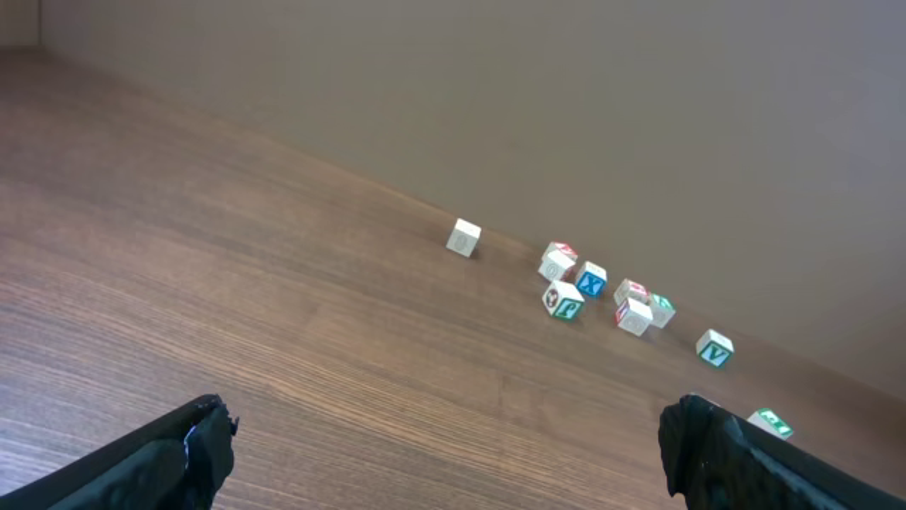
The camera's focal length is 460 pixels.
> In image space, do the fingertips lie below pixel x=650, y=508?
No
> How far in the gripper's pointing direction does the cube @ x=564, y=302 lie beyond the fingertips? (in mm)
358 mm
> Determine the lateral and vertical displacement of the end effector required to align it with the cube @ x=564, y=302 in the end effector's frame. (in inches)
Right 4.6 in / down 7.6 in
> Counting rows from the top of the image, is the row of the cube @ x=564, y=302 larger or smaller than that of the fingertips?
Smaller
